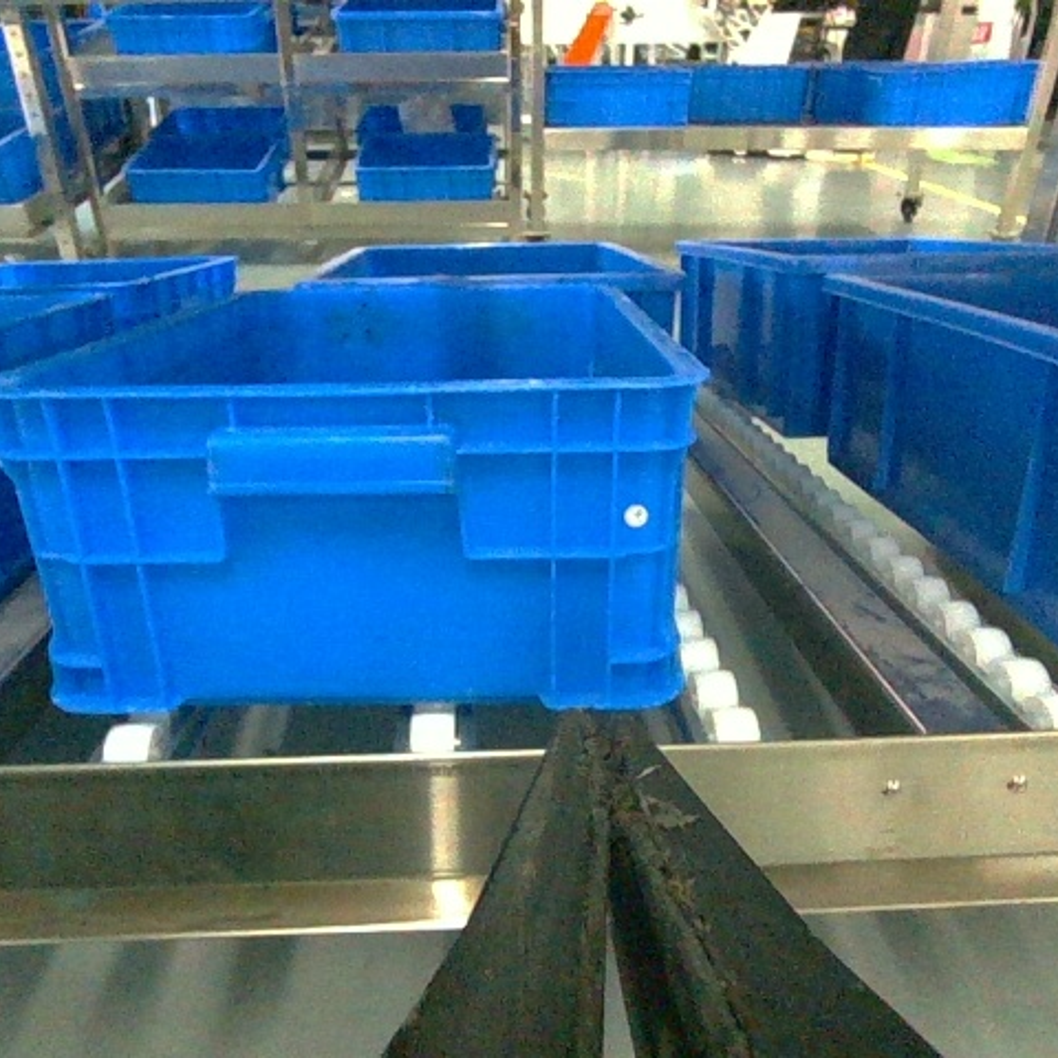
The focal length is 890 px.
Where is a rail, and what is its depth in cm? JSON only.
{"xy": [117, 849], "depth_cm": 38.7}
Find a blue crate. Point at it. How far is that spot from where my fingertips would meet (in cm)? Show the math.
Where the fingertips would meet: pixel (584, 747), depth ≈ 10.1 cm
Blue crate: pixel (347, 486), depth ≈ 36.9 cm
Forward = object depth - fingertip depth = 36.9 - 10.1 = 26.8 cm
Right of the fingertips ≈ -7.5 cm
Down from the fingertips ≈ -4.8 cm
Distance = √(forward² + right² + down²) = √(26.8² + (-7.5)² + (-4.8)²) = 28.2 cm
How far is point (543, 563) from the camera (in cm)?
40.1
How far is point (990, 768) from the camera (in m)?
0.39
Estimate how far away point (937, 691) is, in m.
0.42
